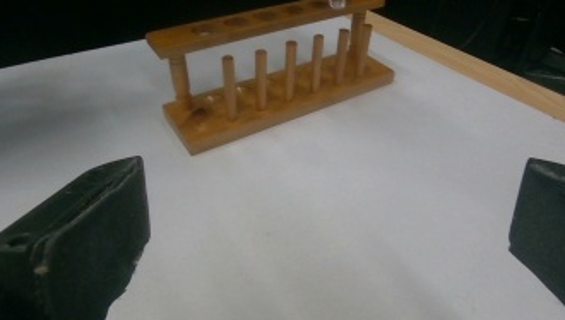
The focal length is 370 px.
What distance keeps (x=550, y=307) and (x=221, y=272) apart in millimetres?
198

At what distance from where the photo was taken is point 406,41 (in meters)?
0.55

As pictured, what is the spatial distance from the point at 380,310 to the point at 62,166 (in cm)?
26.6

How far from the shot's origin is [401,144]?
1.091 ft

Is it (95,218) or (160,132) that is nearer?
(95,218)

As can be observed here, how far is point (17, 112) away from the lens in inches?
14.38

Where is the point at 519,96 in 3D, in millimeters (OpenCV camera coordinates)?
(285, -76, 436)

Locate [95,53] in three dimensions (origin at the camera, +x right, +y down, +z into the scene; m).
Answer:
(-0.233, -0.133, 0.463)

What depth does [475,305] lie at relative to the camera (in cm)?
21.8

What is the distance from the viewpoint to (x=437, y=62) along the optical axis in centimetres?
45.5

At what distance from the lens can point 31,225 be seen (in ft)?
0.20

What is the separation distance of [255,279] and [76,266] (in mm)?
177

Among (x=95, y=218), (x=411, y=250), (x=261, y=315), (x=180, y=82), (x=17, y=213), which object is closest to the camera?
(x=95, y=218)

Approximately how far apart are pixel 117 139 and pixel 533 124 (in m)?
0.40

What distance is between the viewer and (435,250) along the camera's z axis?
24.7 cm

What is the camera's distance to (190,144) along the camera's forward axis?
12.21 inches

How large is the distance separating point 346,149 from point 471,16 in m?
1.33

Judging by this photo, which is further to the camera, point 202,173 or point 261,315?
point 202,173

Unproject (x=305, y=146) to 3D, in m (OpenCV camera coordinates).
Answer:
(0.021, -0.012, 0.329)

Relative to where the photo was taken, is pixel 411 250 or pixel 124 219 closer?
pixel 124 219

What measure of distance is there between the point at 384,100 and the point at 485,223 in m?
0.17

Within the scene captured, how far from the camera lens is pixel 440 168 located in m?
0.31

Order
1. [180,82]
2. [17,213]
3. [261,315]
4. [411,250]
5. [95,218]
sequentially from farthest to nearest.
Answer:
[180,82]
[17,213]
[411,250]
[261,315]
[95,218]
